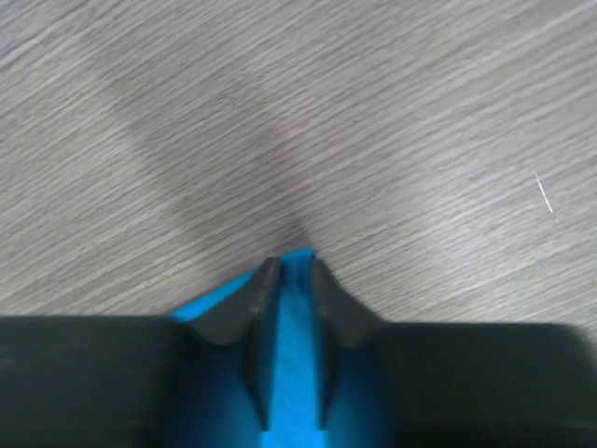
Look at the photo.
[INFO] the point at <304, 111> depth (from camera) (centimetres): 14.3
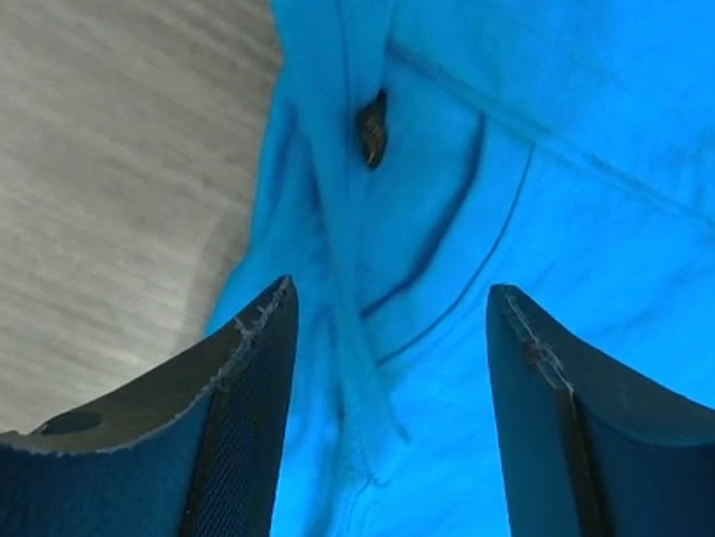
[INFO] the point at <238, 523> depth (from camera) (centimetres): 9.8
